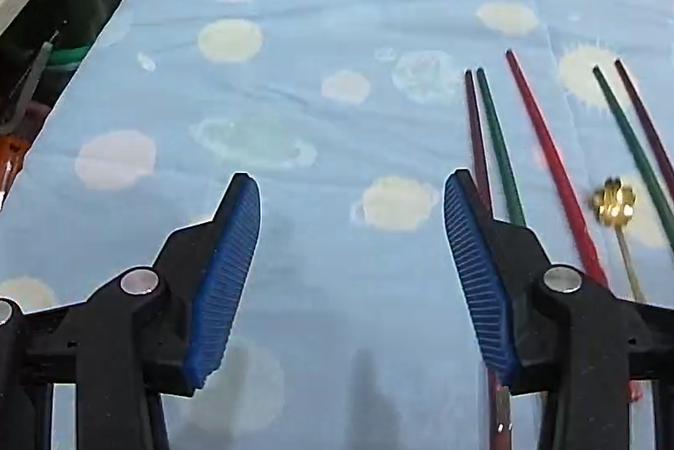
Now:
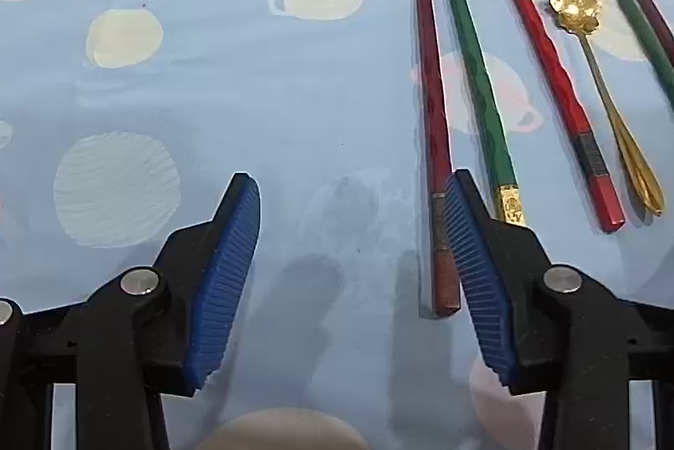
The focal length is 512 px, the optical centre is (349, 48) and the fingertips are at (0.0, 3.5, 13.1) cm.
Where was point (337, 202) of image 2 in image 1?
[419, 396]
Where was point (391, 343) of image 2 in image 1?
out of view
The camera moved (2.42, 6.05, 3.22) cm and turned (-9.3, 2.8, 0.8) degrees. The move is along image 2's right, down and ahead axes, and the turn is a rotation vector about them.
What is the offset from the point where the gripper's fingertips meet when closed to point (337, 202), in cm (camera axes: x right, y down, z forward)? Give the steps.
Match in image 1: (419, 396)
Lens distortion: too large to triangulate
Depth by eye ≈ 16.3 cm
Right of the camera ≈ -0.4 cm
Down from the camera ≈ 5.1 cm
From the fingertips = (right, down, depth) - fingertips = (-0.4, 5.1, 16.3) - (0.0, 3.5, 13.1) = (-0.4, 1.6, 3.2) cm
Between the fingers? no
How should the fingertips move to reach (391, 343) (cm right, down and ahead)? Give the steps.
Match in image 1: out of view, so can't triangulate
Depth by eye ≈ 13.2 cm
Right of the camera ≈ 1.2 cm
Down from the camera ≈ 8.7 cm
From the fingertips = (right, down, depth) - fingertips = (1.2, 8.7, 13.2) - (0.0, 3.5, 13.1) = (1.2, 5.2, 0.1) cm
Between the fingers? no
